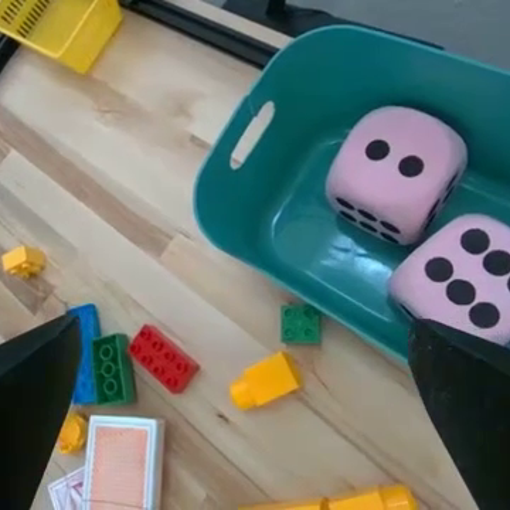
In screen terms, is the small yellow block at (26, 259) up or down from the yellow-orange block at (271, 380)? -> up
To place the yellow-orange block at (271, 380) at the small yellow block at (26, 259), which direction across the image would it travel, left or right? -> left
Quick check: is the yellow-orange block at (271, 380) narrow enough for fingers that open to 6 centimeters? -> yep
